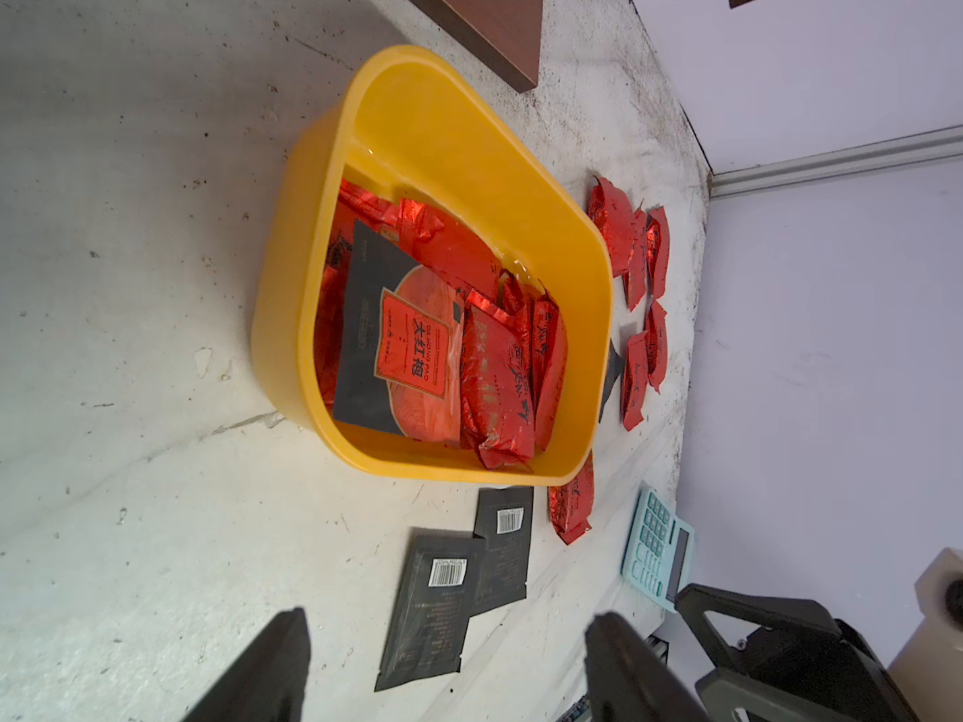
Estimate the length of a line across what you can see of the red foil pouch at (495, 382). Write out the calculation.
Real size ~ 8.3 cm
Opposite edges: (493, 318), (498, 467)
Apparent size = sqrt((498 - 493)**2 + (467 - 318)**2) = 149 px
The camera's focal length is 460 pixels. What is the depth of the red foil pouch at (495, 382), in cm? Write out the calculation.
Depth = focal length * real size / apparent size = 460 * 8.3 / 149 = 25.6 cm
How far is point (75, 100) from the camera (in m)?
0.153
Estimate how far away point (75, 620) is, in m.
0.163
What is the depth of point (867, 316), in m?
0.644
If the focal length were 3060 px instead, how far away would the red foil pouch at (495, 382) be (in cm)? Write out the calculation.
Depth = focal length * real size / apparent size = 3060 * 8.3 / 149 = 170.5 cm
